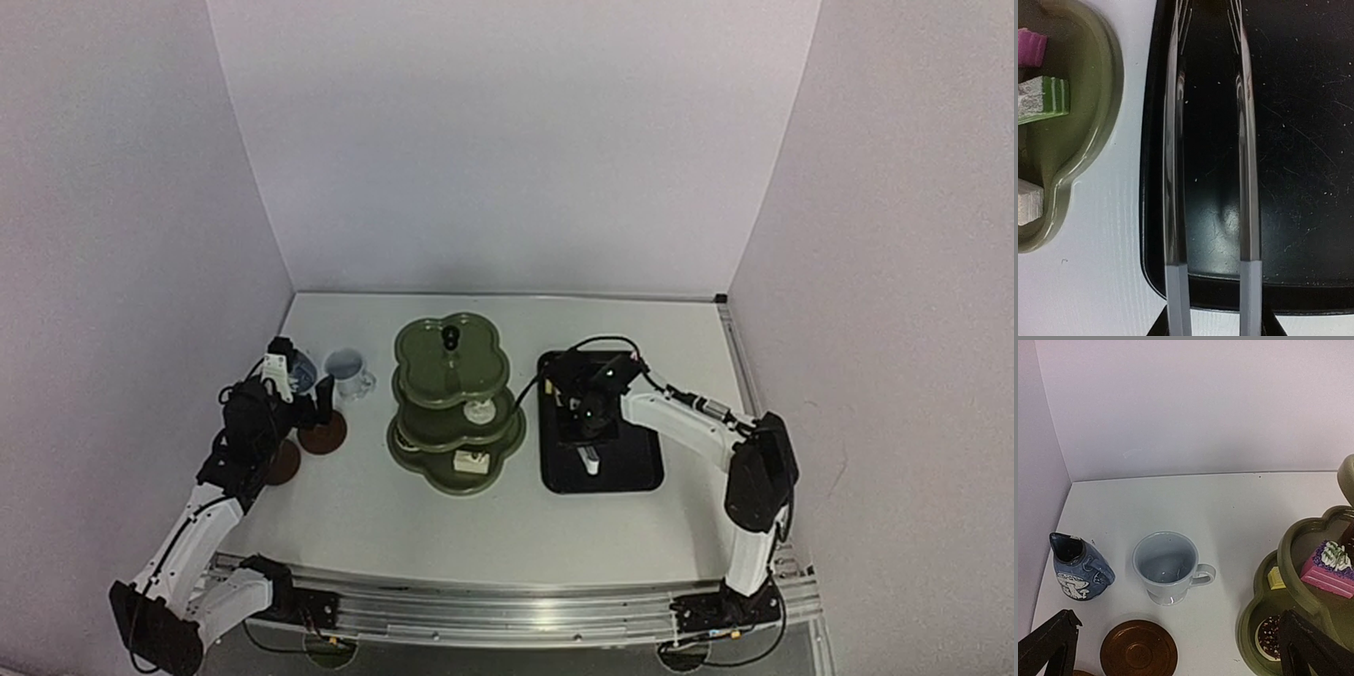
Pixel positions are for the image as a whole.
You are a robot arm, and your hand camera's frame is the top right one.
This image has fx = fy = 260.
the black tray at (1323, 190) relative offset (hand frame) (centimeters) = right by 8; up by 0; forward by 10
